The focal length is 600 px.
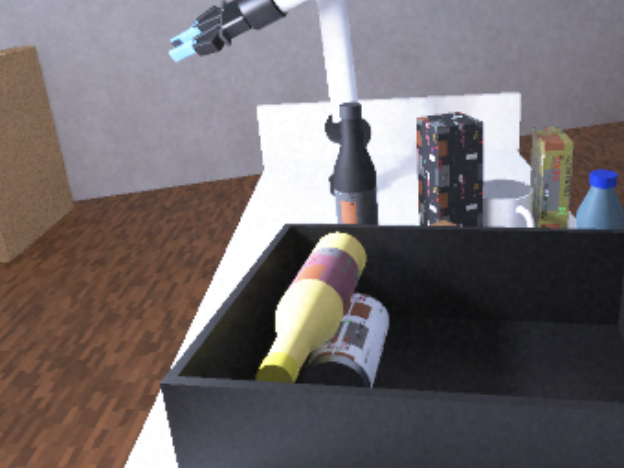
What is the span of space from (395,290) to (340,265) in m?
0.13

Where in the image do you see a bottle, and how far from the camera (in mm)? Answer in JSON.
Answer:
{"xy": [312, 305], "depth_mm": 557}

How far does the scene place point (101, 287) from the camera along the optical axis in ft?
7.81

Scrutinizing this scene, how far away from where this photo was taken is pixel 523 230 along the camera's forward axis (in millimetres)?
650

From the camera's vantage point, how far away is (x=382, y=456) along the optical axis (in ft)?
1.48

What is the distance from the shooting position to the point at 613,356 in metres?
0.61

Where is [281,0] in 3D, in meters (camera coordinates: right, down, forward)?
(-0.042, -0.337, 0.868)

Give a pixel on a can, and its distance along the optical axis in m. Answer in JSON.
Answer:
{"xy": [351, 347], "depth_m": 0.579}

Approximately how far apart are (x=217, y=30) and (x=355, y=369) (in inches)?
22.48

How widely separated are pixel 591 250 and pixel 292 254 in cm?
34.5

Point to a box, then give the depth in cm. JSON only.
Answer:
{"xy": [551, 177], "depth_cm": 80.6}

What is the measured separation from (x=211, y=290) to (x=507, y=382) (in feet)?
1.39

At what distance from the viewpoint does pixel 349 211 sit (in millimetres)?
837

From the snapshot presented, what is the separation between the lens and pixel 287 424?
0.46m

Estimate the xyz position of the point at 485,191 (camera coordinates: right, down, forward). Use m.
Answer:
(0.269, -0.065, 0.906)

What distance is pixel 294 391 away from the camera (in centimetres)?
44.6

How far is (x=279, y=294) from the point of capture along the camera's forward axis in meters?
0.70
